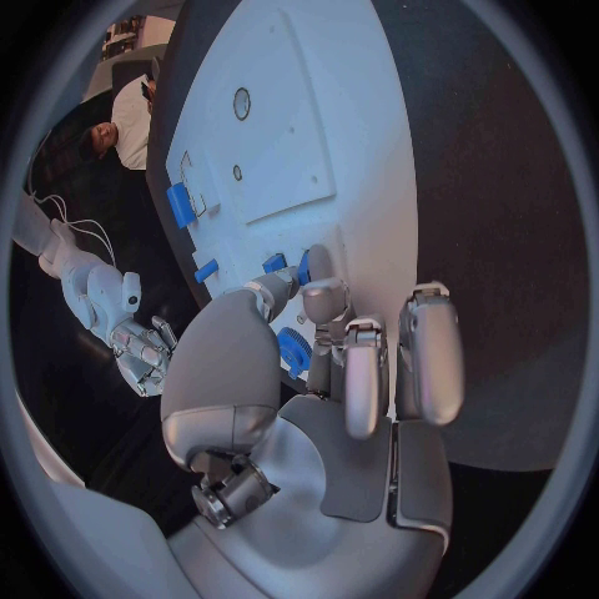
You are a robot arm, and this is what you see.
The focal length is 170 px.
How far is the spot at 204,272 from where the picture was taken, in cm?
23.5 centimetres

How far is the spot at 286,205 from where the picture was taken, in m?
0.122 metres

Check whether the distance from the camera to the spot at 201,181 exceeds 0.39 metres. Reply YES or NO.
NO

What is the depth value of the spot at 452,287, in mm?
81 millimetres

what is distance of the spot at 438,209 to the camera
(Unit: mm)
69 millimetres

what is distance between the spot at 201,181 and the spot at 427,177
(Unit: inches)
8.5 inches

